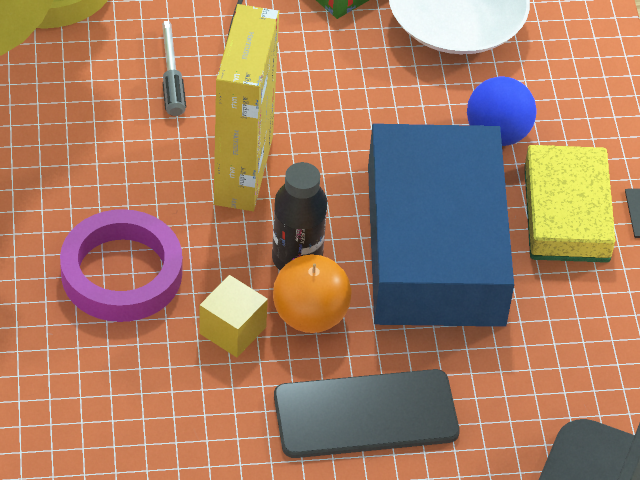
- In this picture, how far from the camera is the surface at (289, 51)?
A) 216 cm B) 74 cm C) 127 cm D) 369 cm
- A
- what's the real distance the ball @ (503, 108) to the surface at (291, 173)
A) 17 cm B) 24 cm
- B
- How far back from the lens is the ball @ (503, 108)?
A) 205 cm B) 120 cm C) 351 cm
- A
- how far away is the sponge @ (569, 203) from the camera in this shot
A) 340 cm B) 202 cm C) 963 cm D) 572 cm
- B
